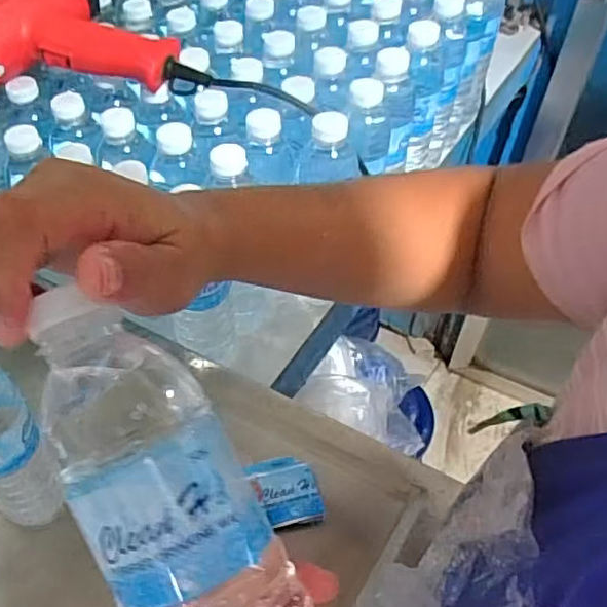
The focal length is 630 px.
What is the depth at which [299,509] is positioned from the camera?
0.50m

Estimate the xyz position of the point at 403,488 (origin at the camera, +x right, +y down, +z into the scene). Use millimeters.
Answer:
(83, 158, 526)

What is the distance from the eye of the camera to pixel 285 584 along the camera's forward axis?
0.22 meters

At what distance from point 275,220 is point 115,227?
0.361 ft

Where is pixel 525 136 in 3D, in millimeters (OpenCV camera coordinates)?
(402, -300, 1281)

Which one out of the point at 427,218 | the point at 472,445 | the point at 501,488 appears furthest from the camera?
the point at 472,445

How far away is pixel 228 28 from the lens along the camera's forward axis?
0.70m

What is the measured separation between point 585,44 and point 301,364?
0.78 meters

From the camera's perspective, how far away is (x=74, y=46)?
0.61m

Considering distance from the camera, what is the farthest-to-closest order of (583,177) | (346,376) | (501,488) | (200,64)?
1. (346,376)
2. (200,64)
3. (583,177)
4. (501,488)

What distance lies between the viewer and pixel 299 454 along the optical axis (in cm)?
54.3

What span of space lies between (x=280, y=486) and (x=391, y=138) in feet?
1.29

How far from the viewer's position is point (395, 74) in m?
0.67

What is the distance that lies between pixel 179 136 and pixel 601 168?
0.37 m

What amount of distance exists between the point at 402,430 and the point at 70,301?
935 millimetres

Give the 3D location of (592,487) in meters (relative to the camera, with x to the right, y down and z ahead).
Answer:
(0.106, 0.070, 0.241)

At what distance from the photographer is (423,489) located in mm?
523

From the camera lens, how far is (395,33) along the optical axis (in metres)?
0.76

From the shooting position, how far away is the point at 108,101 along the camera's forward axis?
68.5cm

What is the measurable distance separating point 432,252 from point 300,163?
0.31 m

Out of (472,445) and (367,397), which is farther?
(472,445)

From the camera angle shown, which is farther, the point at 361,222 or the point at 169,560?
the point at 361,222

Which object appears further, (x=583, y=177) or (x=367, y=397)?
(x=367, y=397)
